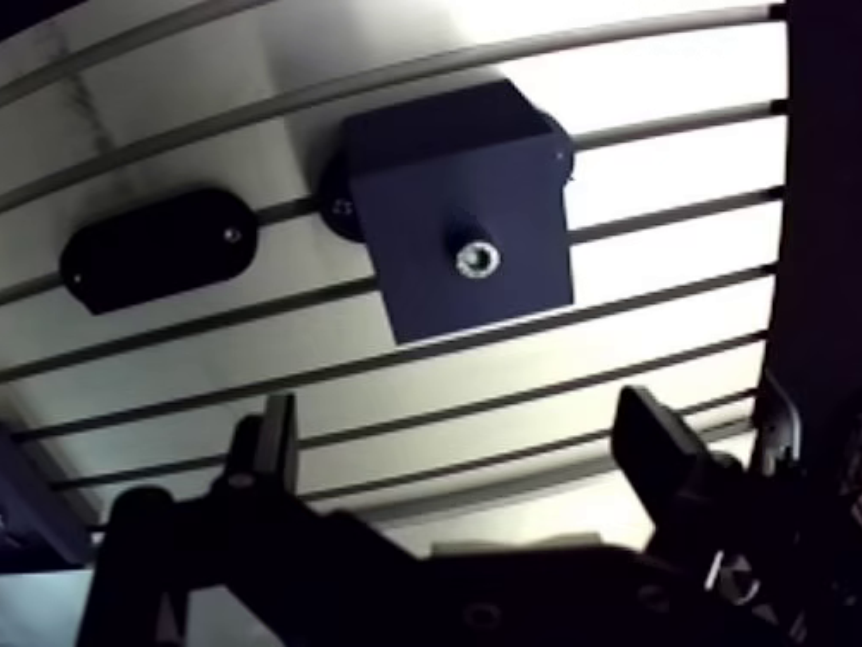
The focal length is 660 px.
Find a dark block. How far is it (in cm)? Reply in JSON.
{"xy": [460, 155], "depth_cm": 21.6}
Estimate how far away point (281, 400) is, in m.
0.161
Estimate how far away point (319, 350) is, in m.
0.355
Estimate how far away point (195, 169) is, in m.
0.292
